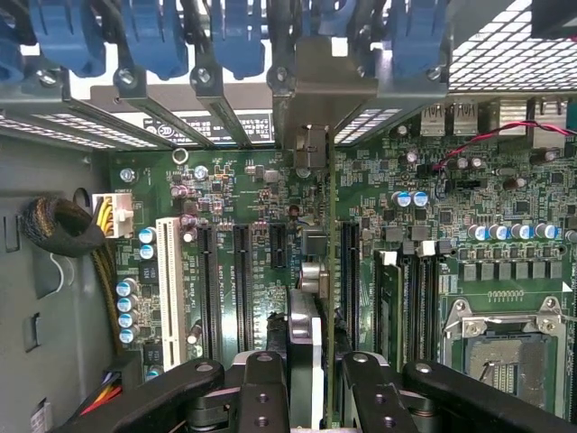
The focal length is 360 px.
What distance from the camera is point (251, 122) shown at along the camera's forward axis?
0.14 m

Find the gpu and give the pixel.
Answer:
(304,342)

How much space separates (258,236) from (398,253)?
0.261ft

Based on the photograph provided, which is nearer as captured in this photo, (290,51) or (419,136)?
(290,51)

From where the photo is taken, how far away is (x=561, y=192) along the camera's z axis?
0.683 feet

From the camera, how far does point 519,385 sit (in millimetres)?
214

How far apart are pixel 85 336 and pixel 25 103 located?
0.437ft

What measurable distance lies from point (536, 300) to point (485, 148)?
0.10 metres

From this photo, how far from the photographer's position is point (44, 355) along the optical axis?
6.06 inches

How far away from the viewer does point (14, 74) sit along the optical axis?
88 millimetres

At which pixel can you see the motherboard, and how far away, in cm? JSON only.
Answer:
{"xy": [504, 262], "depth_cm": 20.9}

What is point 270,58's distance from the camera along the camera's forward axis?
9.1 cm

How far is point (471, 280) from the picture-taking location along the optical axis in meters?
0.21

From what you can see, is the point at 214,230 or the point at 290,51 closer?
the point at 290,51

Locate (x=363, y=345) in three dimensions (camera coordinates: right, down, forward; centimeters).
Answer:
(4.5, 7.4, 21.0)

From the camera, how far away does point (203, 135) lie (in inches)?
6.44

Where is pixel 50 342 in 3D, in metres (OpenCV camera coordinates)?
(-0.107, 0.055, 0.158)

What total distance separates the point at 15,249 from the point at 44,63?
0.09 m
